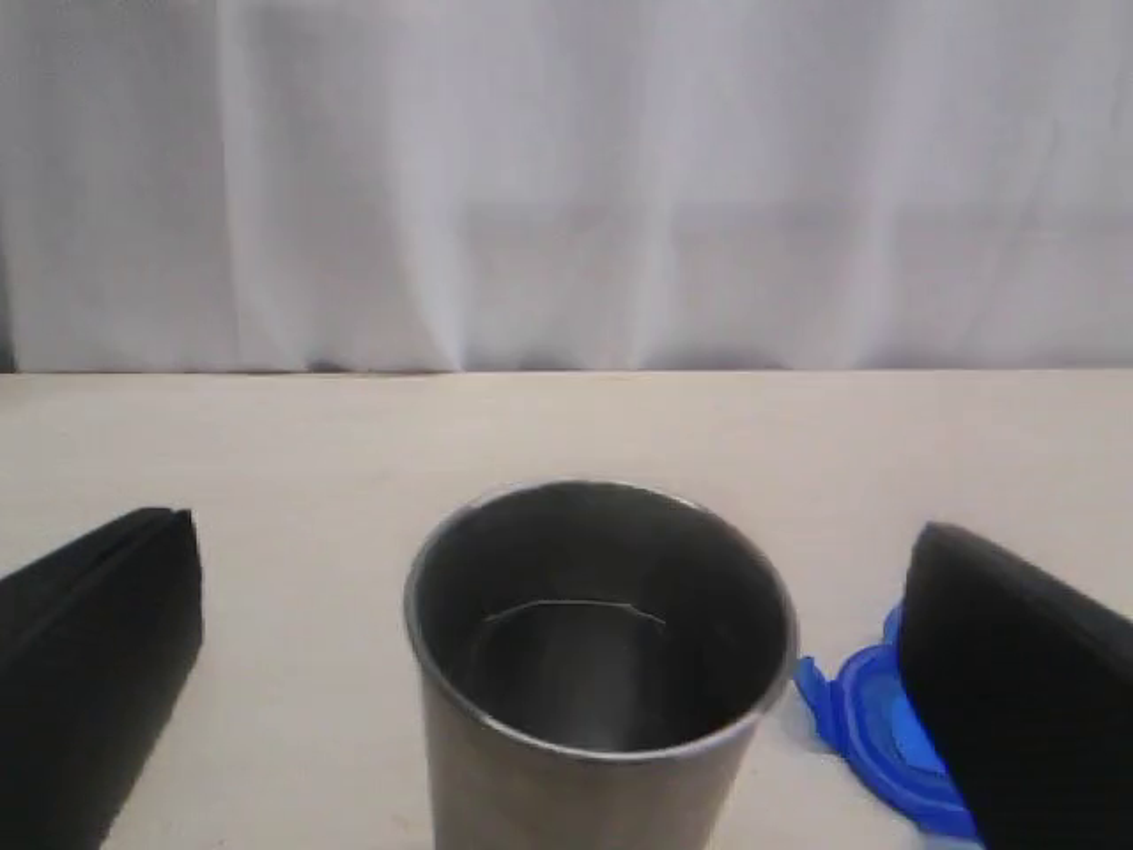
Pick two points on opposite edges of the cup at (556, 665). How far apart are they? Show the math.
Physical size ≈ 7.8 cm
Endpoints: (420, 665), (792, 665)
Size in the image = 792 − 420 = 372 px
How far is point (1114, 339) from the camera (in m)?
0.67
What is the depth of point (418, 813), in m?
0.31
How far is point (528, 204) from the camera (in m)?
0.54
